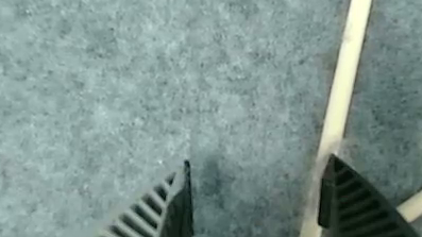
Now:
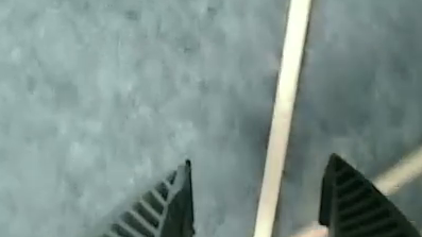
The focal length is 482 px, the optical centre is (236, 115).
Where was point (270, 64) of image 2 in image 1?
[330, 41]
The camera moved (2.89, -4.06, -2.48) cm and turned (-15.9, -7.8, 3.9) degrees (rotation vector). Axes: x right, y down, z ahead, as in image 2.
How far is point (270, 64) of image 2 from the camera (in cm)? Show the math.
Same point in image 1: (330, 41)
Lens distortion: small
Corrected for the turn = (330, 41) rotated by (15.9, 7.8, -3.9) degrees = (402, -122)
Parallax in y = -122 − 64 = -186 px
Pixels from centre = -122 − 115 = -237 px
Depth = (focal length × move down − pixels from centre × move ahead) / parallax = (482 × (-4.06) − (-237) × (-2.48)) / (-186) = (-1956.92 − 587.76) / (-186) = -2544.68 / (-186) = 13.7 cm
